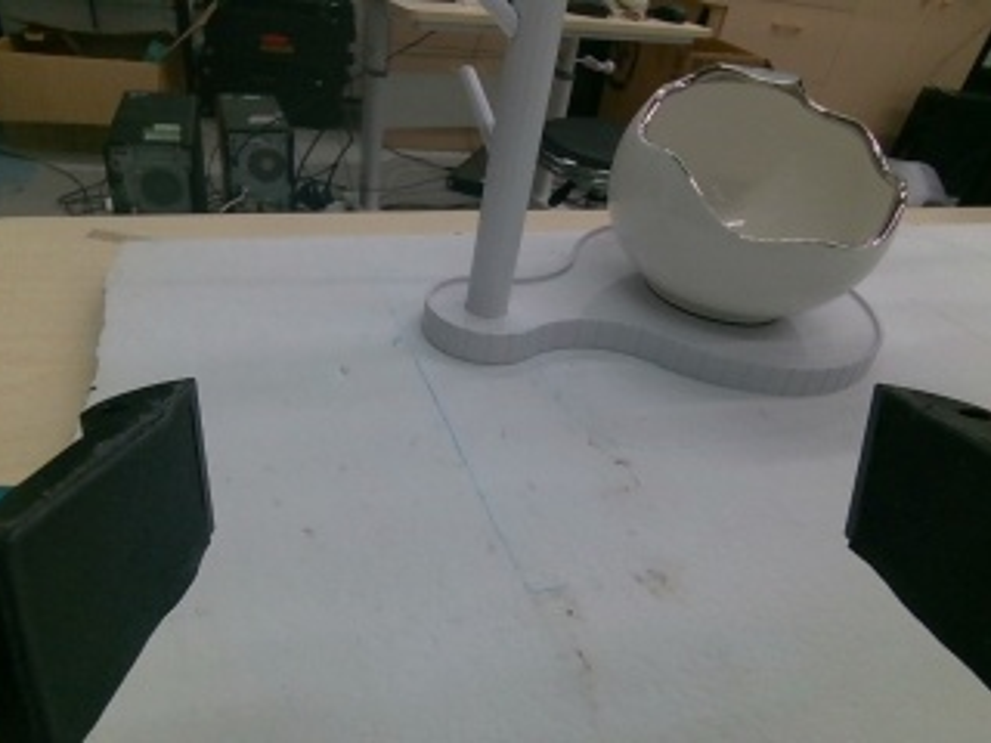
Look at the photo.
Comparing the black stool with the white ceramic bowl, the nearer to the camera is the white ceramic bowl.
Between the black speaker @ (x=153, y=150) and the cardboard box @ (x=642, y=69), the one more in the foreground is the black speaker.
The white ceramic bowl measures 12.6 cm across.
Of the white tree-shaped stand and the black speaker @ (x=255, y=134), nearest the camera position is the white tree-shaped stand.
